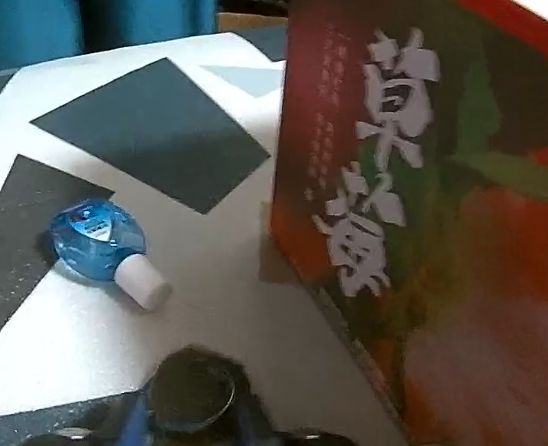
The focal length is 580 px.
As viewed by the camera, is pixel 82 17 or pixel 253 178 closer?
pixel 253 178

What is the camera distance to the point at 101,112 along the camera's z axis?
30.7cm

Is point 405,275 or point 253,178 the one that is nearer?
point 405,275

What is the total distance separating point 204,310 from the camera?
7.99 inches

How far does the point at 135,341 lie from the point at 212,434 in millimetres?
47

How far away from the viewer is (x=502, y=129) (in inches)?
4.32

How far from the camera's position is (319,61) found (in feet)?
0.554

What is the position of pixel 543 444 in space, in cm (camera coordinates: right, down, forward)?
(6.2, 4.7, 11.2)

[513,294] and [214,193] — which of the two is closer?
[513,294]

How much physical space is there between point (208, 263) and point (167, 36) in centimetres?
28.6

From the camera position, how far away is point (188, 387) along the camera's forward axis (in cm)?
16.4

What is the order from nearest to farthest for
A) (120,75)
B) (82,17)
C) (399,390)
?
(399,390), (120,75), (82,17)

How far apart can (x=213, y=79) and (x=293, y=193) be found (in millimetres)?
165

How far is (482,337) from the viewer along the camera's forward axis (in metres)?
0.128

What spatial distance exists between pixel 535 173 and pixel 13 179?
0.751 feet

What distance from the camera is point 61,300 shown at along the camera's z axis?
0.649 feet

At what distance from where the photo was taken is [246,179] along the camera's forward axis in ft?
0.878

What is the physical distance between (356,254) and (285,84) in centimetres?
6.3

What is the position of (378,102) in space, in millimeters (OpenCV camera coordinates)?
(28, -31, 147)

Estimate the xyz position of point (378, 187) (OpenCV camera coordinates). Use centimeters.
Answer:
(2.9, -1.0, 15.7)

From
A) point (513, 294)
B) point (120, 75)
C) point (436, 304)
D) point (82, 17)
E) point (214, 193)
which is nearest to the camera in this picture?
point (513, 294)

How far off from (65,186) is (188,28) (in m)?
0.260

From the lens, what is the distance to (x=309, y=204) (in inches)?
7.81
